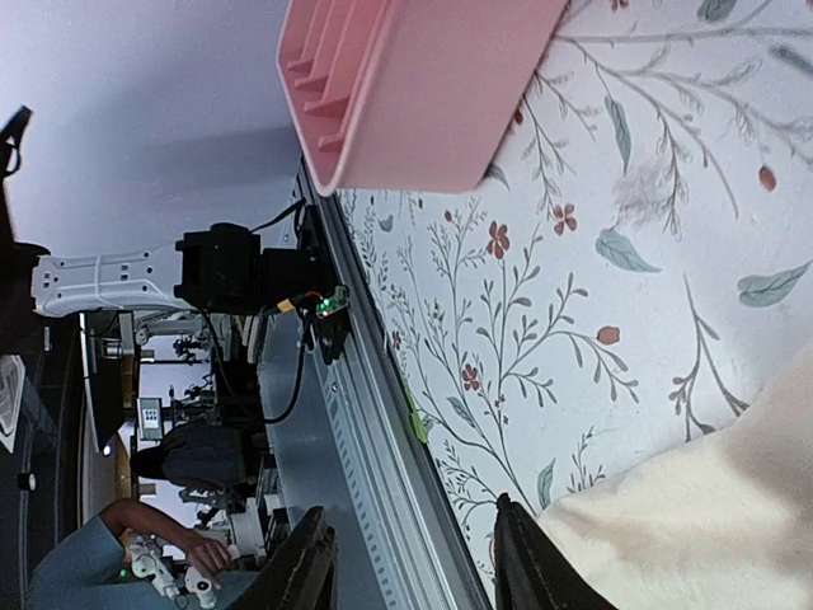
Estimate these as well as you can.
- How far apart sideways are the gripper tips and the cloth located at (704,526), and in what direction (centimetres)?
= right 9.7
